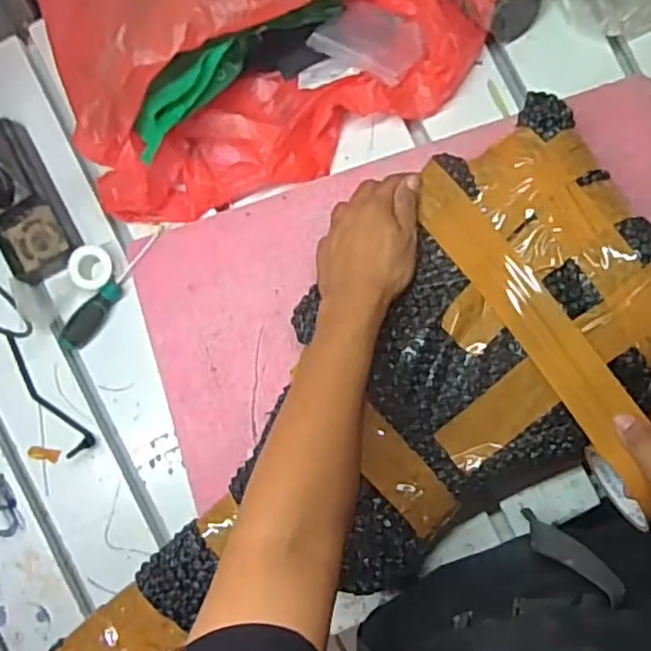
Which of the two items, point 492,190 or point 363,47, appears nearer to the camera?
point 492,190

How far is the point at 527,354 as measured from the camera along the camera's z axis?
547mm

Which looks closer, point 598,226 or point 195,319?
point 598,226

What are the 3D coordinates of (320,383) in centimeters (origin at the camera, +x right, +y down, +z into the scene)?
(-0.3, 4.3, 48.4)

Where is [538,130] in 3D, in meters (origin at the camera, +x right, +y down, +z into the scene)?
(0.182, -0.163, 0.573)

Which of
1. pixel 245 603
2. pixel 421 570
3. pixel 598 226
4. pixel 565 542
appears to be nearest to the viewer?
pixel 245 603

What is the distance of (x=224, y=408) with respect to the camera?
668mm

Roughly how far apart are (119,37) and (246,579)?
0.427 meters

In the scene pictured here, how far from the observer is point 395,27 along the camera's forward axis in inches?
25.95

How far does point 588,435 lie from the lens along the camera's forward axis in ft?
1.719

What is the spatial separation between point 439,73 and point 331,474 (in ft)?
1.299

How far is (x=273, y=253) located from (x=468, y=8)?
0.291 metres

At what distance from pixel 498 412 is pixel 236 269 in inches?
11.62

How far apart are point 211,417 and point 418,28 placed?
416mm

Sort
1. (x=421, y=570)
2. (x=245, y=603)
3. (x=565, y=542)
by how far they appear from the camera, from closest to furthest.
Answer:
(x=245, y=603), (x=565, y=542), (x=421, y=570)

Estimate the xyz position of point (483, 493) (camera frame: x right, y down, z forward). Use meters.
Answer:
(0.156, 0.166, 0.626)

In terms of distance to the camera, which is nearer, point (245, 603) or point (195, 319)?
point (245, 603)

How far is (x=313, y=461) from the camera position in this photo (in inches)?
17.28

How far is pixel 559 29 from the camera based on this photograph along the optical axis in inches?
26.25

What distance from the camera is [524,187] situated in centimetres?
56.1

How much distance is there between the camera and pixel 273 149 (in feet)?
2.166

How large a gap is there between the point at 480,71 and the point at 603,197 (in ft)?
0.676

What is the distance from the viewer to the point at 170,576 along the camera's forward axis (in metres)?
0.598
